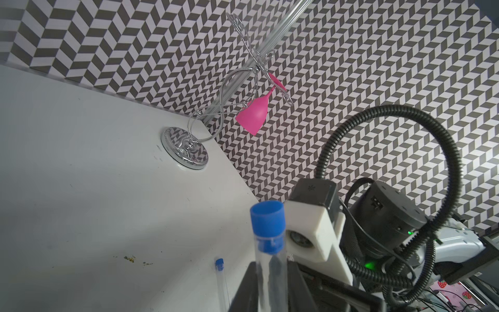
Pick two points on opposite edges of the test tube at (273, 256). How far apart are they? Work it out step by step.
True size ≈ 1.3 cm
Edge pixels: (255, 258), (286, 255)
Apparent size = √((286 - 255)² + (258 - 255)²) = 31 px
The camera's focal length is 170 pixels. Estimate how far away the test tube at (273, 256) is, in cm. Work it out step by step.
Depth = focal length × true size / apparent size = 170 × 1.3 / 31 = 7.1 cm
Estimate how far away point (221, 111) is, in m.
0.491
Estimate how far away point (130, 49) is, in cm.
42.5
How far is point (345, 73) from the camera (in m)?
0.642
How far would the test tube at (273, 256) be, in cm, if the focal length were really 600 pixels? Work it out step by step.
Depth = focal length × true size / apparent size = 600 × 1.3 / 31 = 25.2 cm
